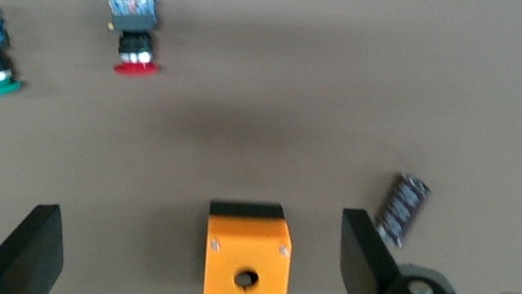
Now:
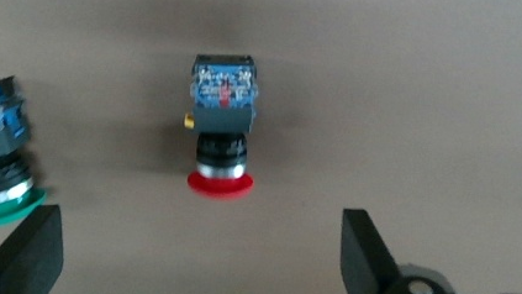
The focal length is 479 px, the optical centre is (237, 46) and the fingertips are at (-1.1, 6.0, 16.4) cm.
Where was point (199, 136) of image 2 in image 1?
[120, 36]
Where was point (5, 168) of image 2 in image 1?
out of view
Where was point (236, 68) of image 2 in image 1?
out of view
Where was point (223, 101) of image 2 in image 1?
[131, 10]
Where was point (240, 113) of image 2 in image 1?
[143, 17]
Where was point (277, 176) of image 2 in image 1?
[179, 67]
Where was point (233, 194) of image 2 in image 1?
[146, 74]
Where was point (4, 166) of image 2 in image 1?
out of view
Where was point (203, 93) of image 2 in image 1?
[117, 4]
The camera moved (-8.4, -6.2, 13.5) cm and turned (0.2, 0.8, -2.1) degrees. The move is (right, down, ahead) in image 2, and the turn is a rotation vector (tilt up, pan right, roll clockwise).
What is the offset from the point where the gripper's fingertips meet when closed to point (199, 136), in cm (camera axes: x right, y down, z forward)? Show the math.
Same point in image 1: (120, 36)
Lens distortion: small
Corrected for the turn = (120, 36) rotated by (-0.2, -0.8, 2.1) degrees = (113, 33)
Shift in y = 33 − 136 = -103 px
Pixels from centre = 33 − 46 = -13 px
Depth = (focal length × move down − pixels from centre × move ahead) ÷ shift = (479 × (-6.2) − (-13) × 13.5) ÷ (-103) = (-2969.8 − (-175.5)) ÷ (-103) = -2794.3 ÷ (-103) = 27.1 cm
Right of the camera = (x − centre x) × depth ÷ focal length = (199 − 237) × 27.1 ÷ 479 = -2.1 cm
Down from the camera = (y − centre y) × depth ÷ focal length = (136 − 46) × 27.1 ÷ 479 = 5.1 cm
From the fingertips = (right, down, depth) − fingertips = (-2.1, 5.1, 27.1) − (-1.1, 6.0, 16.4) = (-1.0, -0.9, 10.7) cm
Would the fingertips close on that exact spot? no
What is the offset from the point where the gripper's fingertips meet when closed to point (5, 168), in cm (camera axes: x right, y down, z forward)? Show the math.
Same point in image 1: out of view, so can't triangulate
Estimated depth ≈ 26.5 cm
Right of the camera ≈ -13.0 cm
Down from the camera ≈ 6.8 cm
From the fingertips = (right, down, depth) − fingertips = (-13.0, 6.8, 26.5) − (-1.1, 6.0, 16.4) = (-11.9, 0.8, 10.1) cm
Would the fingertips close on that exact spot? no
